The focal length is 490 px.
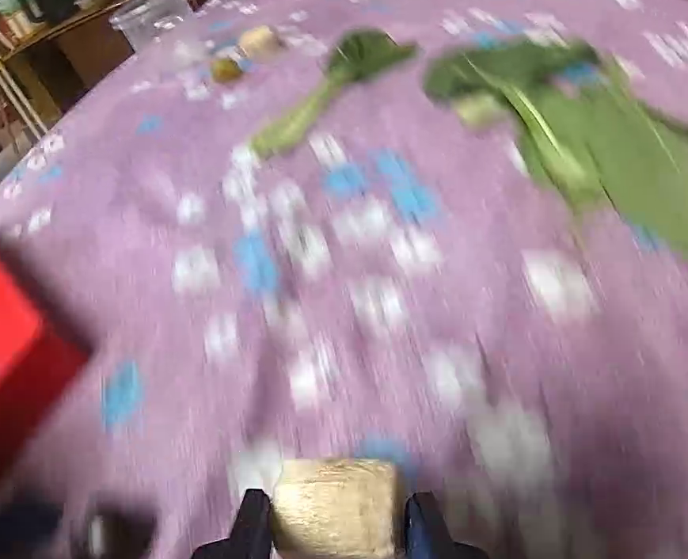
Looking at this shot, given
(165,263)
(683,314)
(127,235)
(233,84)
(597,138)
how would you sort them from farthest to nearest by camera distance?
(233,84)
(127,235)
(165,263)
(597,138)
(683,314)

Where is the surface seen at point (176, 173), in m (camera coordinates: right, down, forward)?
(-0.102, -0.069, 0.286)

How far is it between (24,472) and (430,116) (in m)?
0.272

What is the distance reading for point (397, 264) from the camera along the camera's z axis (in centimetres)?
19.2

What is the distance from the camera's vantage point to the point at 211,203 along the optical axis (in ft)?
0.831

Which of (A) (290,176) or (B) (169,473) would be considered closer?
(B) (169,473)

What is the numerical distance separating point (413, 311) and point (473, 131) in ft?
0.389

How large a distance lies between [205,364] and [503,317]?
114 millimetres

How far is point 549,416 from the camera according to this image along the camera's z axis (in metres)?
0.139

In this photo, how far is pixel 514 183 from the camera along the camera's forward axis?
0.685ft

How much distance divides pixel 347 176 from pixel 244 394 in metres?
0.121

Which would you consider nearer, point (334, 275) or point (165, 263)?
point (334, 275)

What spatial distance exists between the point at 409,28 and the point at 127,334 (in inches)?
12.23

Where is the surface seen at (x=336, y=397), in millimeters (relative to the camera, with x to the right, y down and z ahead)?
(-2, 40, 161)

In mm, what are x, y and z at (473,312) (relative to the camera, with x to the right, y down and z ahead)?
(46, 11, 169)

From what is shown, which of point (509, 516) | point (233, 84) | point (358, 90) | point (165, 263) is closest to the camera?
point (509, 516)

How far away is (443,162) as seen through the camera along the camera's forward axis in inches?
8.98

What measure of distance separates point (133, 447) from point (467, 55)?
0.288 m

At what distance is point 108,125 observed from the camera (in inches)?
15.24

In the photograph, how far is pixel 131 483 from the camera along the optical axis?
157 millimetres

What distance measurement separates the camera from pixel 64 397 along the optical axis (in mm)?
194

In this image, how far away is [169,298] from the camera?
21.4 cm

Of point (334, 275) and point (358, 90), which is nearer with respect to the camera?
point (334, 275)
